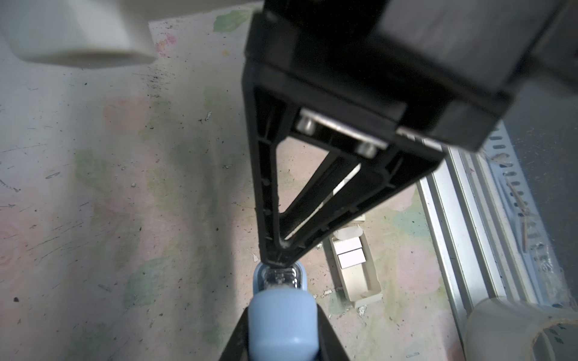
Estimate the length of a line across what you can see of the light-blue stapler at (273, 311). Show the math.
Actual size ≈ 2.7 cm
Edges: (247, 311), (317, 311)
Size in pixels = 317 - 247 = 70 px
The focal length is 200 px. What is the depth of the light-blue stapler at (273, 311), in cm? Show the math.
Depth = focal length * actual size / size in pixels = 200 * 2.7 / 70 = 7.7 cm
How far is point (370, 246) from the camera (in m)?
0.205
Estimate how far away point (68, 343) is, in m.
0.166
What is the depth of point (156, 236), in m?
0.190
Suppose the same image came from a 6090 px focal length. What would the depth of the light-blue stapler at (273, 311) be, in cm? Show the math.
Depth = focal length * actual size / size in pixels = 6090 * 2.7 / 70 = 234.9 cm
